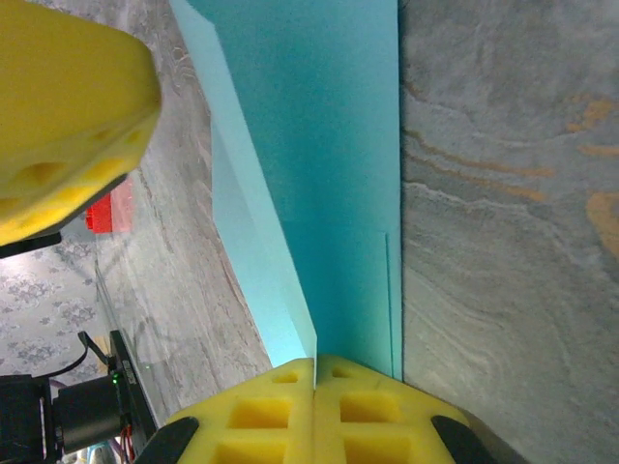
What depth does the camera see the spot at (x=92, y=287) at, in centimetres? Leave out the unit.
64.6

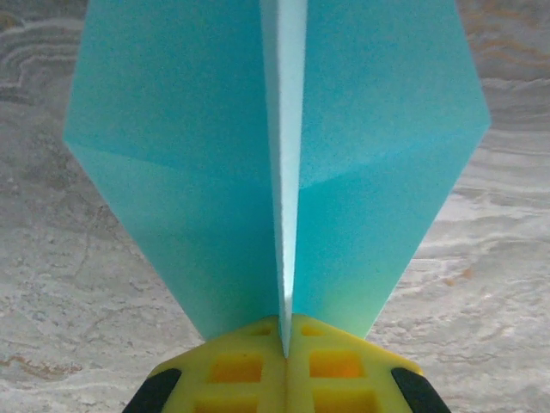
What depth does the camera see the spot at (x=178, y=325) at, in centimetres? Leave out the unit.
11.7

